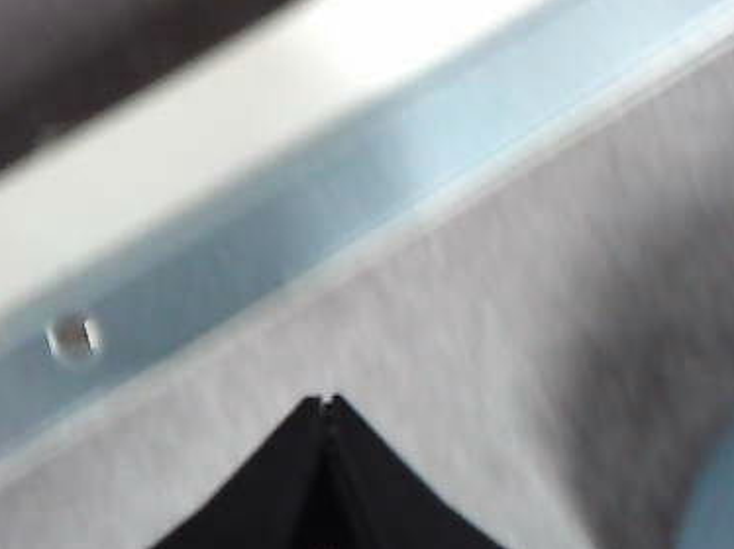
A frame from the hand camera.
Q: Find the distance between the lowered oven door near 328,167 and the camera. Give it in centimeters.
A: roughly 14.5 cm
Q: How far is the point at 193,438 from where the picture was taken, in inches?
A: roughly 7.7 in
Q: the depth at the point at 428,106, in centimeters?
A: roughly 14.7 cm
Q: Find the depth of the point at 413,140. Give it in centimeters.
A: roughly 14.7 cm
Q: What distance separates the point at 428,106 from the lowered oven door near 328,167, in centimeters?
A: roughly 2.0 cm
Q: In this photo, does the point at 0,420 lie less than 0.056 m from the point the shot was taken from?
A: no
